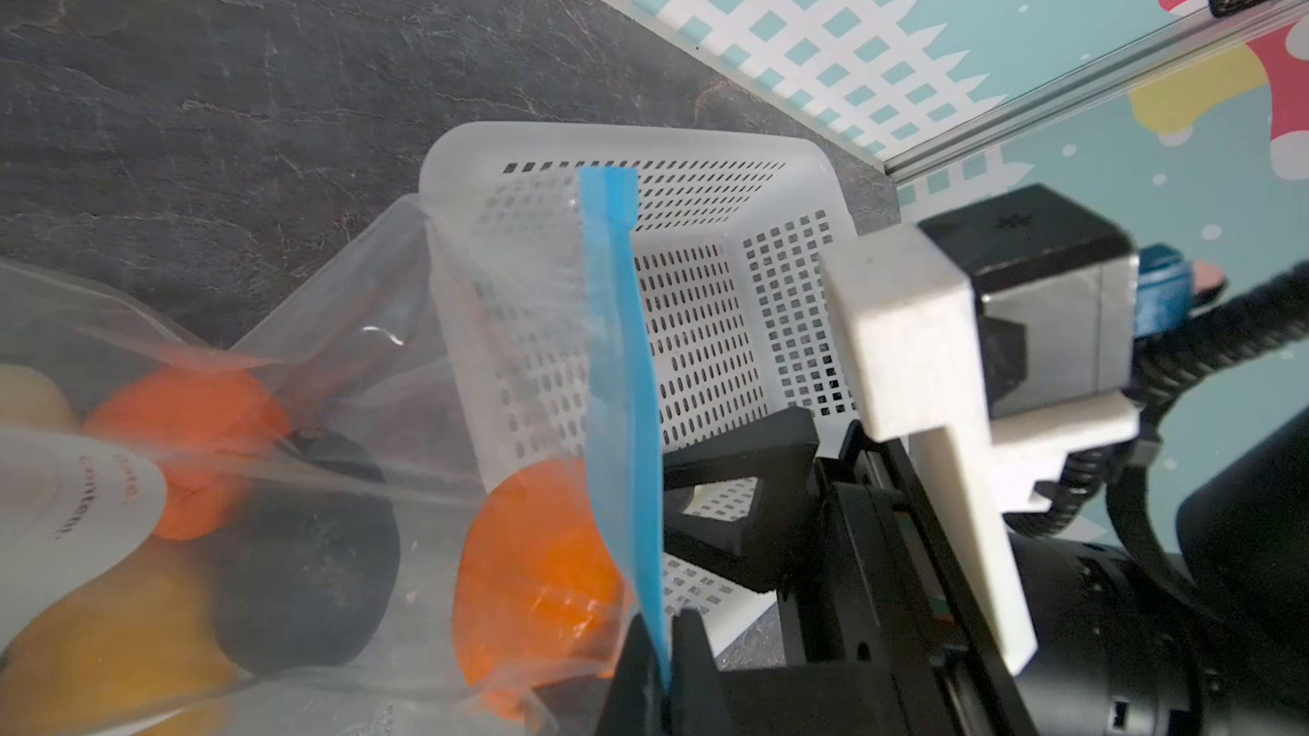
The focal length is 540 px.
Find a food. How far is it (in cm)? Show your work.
Pixel: (201, 415)
Endpoints: (154, 374), (239, 501)
Span in the image = sqrt((239 - 154)^2 + (501 - 374)^2) = 153 px
Actual span ≈ 6.2 cm
Depth = focal length * actual span / span in the image = 540 * 6.2 / 153 = 21.9 cm
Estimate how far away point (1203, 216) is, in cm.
57.4
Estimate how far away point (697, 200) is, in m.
0.422
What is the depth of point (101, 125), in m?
0.242
